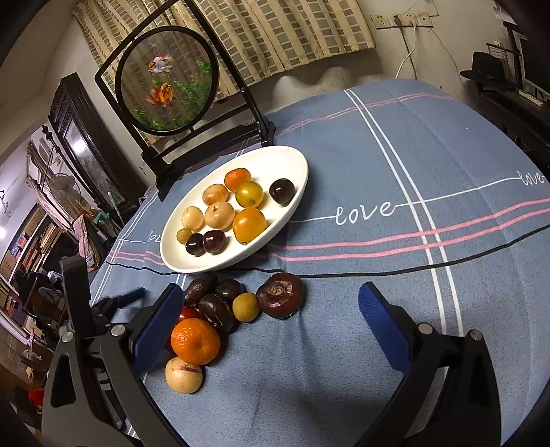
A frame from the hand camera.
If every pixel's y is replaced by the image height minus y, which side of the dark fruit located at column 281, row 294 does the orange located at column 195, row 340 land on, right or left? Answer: left
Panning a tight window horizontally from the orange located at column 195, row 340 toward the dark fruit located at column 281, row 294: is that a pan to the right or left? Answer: right
